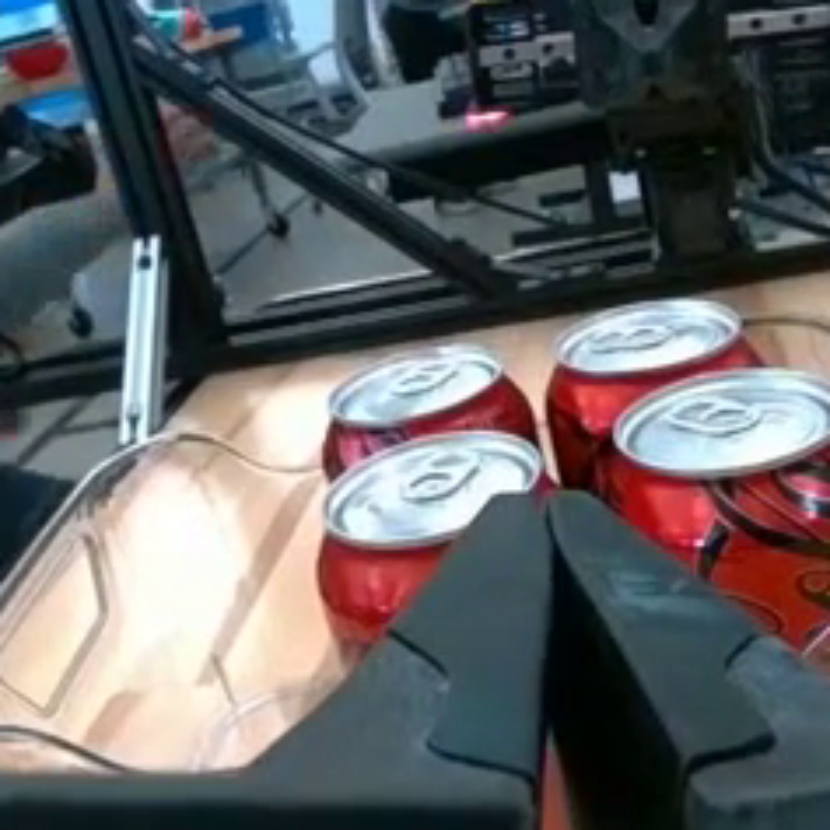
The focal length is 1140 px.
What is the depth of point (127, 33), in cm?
75.5
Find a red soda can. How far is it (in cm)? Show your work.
Position in the image: (415, 495)
Opposite edges: (320, 592), (495, 436)
Apparent size = sqrt((495 - 320)**2 + (592 - 436)**2) = 234 px
True size ~ 5.9 cm
Depth = focal length * true size / apparent size = 1140 * 5.9 / 234 = 28.7 cm
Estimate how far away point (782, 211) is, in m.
0.776
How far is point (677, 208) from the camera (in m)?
0.747
